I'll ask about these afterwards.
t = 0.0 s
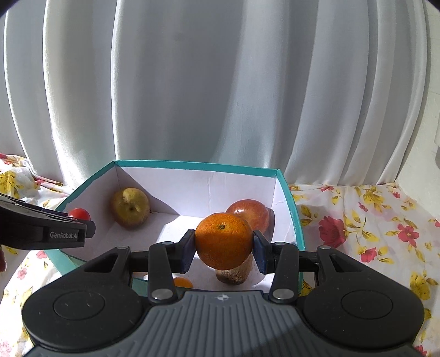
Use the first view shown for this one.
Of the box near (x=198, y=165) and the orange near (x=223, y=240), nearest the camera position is the orange.
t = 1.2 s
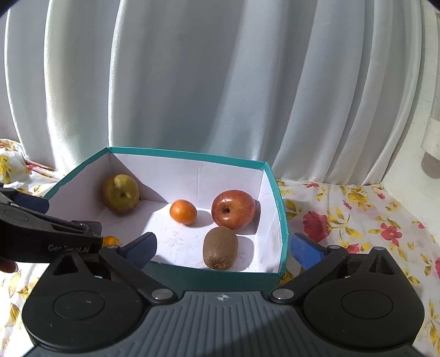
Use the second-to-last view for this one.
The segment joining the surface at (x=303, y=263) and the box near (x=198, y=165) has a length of 24.6 cm.
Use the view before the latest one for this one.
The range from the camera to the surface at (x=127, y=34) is 22.7 cm.
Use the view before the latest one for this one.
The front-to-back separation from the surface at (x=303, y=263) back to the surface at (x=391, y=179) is 37.1 cm.
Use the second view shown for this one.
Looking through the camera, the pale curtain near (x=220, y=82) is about 33.4 cm away.
